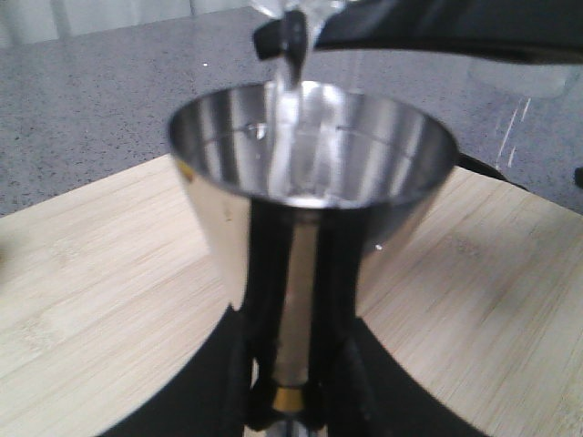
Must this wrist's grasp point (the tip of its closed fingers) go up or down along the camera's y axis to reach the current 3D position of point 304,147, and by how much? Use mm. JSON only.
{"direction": "up", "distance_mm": 47}

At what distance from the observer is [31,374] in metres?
0.177

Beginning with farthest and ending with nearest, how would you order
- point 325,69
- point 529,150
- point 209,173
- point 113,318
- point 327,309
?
point 325,69
point 529,150
point 113,318
point 209,173
point 327,309

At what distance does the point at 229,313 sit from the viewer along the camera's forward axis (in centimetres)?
9.3

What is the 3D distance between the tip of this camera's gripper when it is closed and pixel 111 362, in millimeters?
104

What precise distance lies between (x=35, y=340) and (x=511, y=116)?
0.435 m

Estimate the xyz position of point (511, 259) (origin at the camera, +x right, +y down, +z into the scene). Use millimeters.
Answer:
(121, 33, 249)

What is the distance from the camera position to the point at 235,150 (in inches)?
4.28

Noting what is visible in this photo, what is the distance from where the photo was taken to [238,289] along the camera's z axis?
0.080 metres

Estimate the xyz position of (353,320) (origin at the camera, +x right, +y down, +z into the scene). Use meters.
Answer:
(0.012, 0.023, 0.086)

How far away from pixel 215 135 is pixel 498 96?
463 mm

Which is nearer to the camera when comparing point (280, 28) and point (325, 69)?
point (280, 28)

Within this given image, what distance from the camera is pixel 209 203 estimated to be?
70 mm

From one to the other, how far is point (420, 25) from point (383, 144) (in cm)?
3.7

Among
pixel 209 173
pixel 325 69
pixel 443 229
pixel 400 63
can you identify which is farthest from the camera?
pixel 400 63

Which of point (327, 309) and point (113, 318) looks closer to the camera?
point (327, 309)

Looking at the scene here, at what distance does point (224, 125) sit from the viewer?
0.107 metres

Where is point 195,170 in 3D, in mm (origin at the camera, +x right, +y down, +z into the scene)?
(-15, -5, 70)

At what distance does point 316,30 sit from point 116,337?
0.160 meters

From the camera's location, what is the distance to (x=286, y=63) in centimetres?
9.3

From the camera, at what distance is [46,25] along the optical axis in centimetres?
53.8

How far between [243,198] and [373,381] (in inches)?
1.49

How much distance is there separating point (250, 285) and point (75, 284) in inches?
6.74

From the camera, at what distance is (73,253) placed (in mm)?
231

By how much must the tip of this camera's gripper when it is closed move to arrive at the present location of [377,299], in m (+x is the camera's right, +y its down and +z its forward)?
(0.042, 0.016, 0.103)

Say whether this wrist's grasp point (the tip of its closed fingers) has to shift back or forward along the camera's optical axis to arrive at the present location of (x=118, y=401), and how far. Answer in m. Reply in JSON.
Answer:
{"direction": "forward", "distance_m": 0.054}

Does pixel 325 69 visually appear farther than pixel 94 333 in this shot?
Yes
